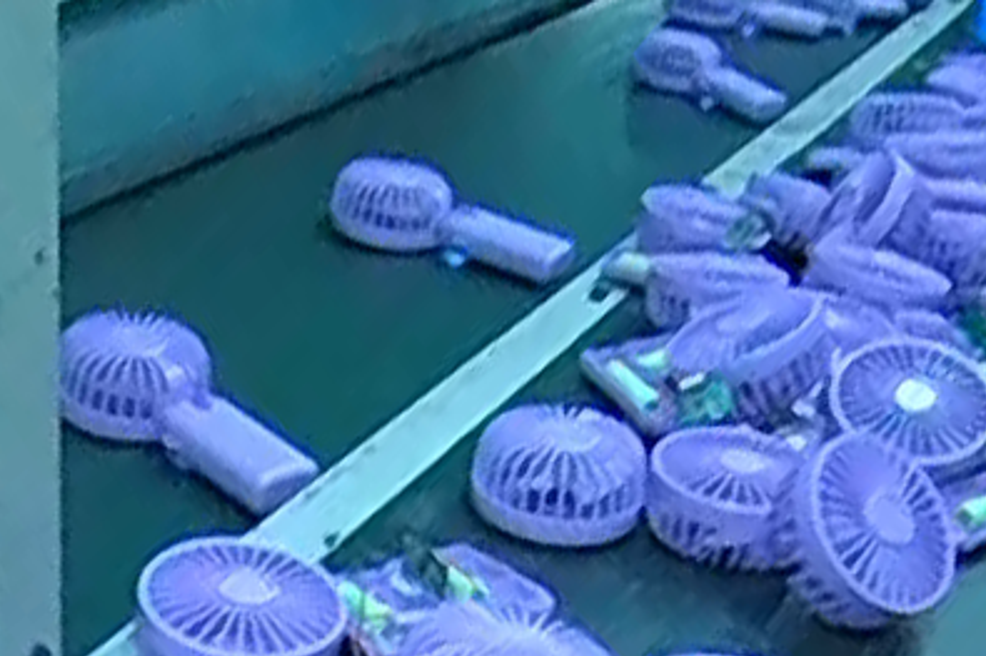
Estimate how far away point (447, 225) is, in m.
1.234
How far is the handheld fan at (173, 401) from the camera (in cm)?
95.5
